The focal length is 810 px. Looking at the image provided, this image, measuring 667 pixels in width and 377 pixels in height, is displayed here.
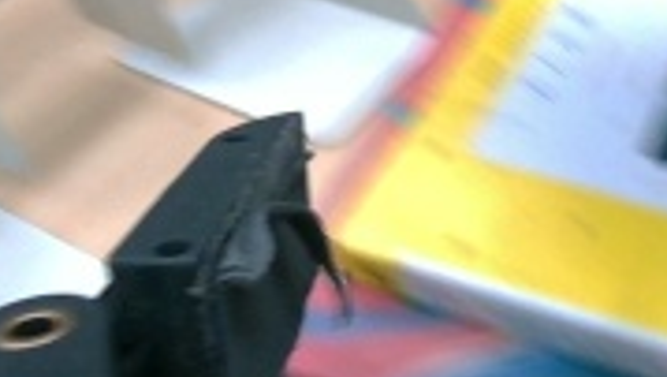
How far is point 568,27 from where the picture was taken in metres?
0.249

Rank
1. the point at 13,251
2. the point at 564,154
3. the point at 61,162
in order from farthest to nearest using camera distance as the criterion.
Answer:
the point at 61,162 → the point at 13,251 → the point at 564,154

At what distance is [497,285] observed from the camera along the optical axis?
0.626 ft

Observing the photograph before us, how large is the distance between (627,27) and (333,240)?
0.382 feet

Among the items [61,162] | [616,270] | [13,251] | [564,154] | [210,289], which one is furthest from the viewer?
[61,162]

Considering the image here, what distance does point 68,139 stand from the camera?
1.219 ft

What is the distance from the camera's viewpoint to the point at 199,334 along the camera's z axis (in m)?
0.076

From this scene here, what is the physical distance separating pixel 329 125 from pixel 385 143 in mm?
97

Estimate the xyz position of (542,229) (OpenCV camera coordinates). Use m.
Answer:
(0.053, 0.010, 0.198)

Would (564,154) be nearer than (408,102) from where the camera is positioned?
Yes

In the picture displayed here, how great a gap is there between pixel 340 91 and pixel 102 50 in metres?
0.131

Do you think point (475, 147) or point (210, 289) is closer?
point (210, 289)

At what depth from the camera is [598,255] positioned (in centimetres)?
18.9

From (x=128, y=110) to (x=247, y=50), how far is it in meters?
0.059

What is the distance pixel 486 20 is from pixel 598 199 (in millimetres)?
85

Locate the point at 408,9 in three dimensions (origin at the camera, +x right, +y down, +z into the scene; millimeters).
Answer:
(35, -82, 373)

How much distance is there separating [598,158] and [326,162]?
0.457 ft

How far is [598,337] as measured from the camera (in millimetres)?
180

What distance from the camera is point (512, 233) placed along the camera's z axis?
199 millimetres

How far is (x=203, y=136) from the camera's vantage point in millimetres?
355

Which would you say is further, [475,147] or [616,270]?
[475,147]

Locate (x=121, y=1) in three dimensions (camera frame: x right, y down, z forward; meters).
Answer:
(-0.086, -0.078, 0.358)

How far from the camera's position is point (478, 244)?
0.199m
